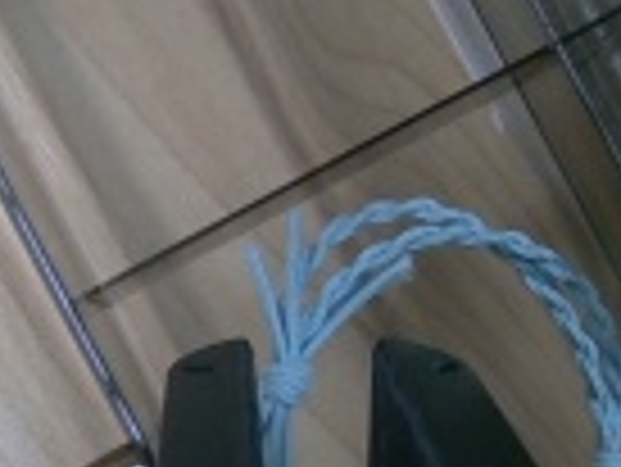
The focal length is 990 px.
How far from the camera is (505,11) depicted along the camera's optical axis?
7.04 inches

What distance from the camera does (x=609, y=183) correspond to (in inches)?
6.97

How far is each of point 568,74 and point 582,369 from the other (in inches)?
2.01

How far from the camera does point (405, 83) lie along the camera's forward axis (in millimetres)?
174

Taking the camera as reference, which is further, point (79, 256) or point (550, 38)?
point (550, 38)

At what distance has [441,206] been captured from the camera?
17.1 cm

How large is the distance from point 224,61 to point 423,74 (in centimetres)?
3.4

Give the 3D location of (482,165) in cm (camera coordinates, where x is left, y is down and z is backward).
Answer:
(-2.9, -1.1, -17.4)

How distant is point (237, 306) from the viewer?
162mm

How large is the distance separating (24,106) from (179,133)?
0.03 metres

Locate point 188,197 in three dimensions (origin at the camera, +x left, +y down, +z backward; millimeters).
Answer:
(20, -6, -164)

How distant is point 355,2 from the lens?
6.89 inches

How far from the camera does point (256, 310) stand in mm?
163

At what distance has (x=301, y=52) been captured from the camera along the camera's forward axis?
0.17 m

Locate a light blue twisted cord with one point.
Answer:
(505,319)

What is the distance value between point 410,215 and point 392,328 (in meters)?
0.02
